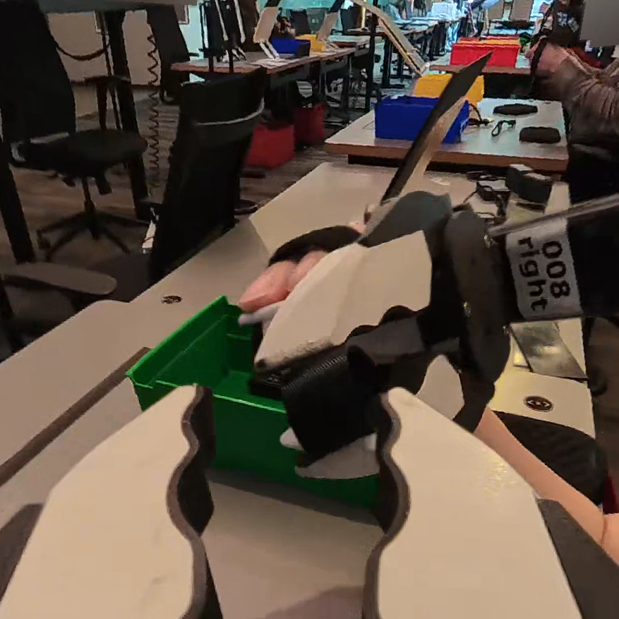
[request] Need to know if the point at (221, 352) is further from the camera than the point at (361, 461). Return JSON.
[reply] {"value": true}
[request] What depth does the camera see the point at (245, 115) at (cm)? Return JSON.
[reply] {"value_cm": 141.6}
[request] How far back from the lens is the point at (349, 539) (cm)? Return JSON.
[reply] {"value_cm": 49.4}
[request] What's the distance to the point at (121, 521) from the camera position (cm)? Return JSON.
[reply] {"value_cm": 8.1}
